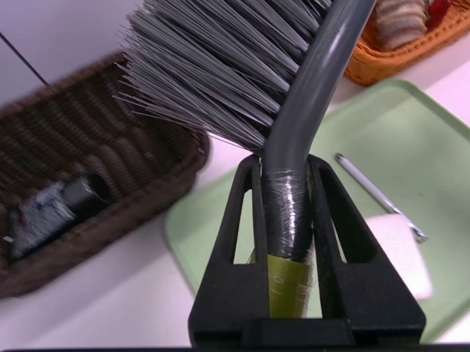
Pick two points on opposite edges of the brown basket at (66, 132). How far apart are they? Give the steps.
Physical size ≈ 19.1 cm
Edge pixels: (12, 103), (90, 256)
Size in the image = √((90 - 12)² + (256 - 103)²) = 172 px
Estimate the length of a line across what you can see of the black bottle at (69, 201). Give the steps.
Physical size ≈ 13.2 cm
Edge pixels: (7, 239), (104, 180)
Size in the image = √((104 - 7)² + (239 - 180)²) = 114 px
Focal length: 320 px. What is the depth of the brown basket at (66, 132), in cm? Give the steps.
Depth = focal length × physical size / size in the image = 320 × 19.1 / 172 = 35.5 cm
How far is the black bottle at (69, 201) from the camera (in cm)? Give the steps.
Depth = focal length × physical size / size in the image = 320 × 13.2 / 114 = 37.1 cm
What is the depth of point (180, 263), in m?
0.353
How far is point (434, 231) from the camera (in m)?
0.340
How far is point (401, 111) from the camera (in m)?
0.422
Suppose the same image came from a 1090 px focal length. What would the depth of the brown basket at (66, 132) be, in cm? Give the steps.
Depth = focal length × physical size / size in the image = 1090 × 19.1 / 172 = 121.0 cm
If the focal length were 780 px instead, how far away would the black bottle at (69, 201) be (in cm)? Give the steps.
Depth = focal length × physical size / size in the image = 780 × 13.2 / 114 = 90.3 cm
